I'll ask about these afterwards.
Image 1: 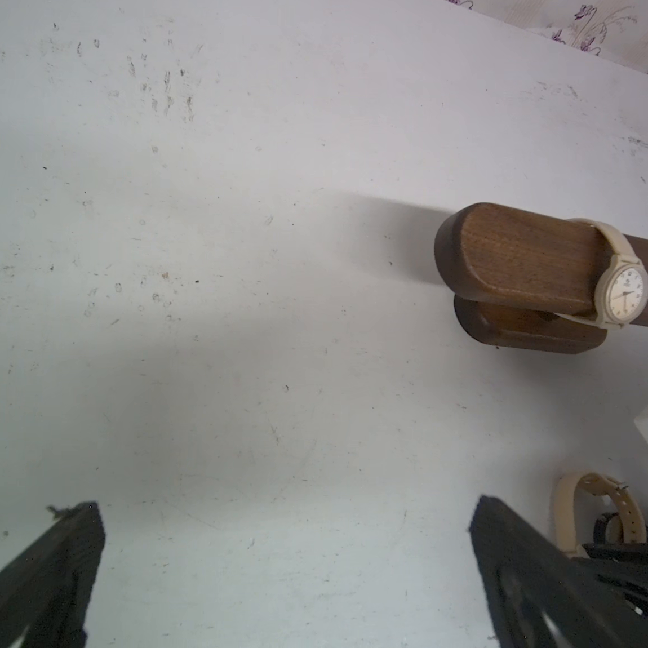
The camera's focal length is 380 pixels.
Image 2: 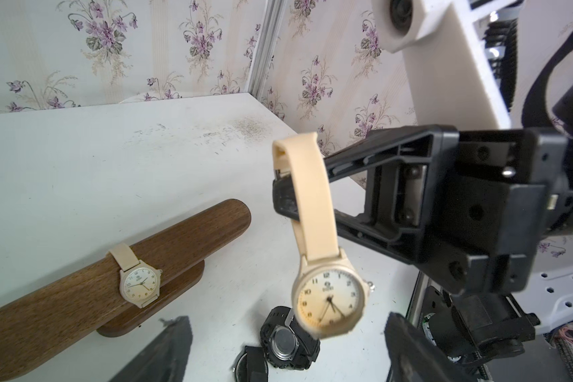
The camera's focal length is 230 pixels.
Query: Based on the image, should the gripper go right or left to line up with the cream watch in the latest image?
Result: left
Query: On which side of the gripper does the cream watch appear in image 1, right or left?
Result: right
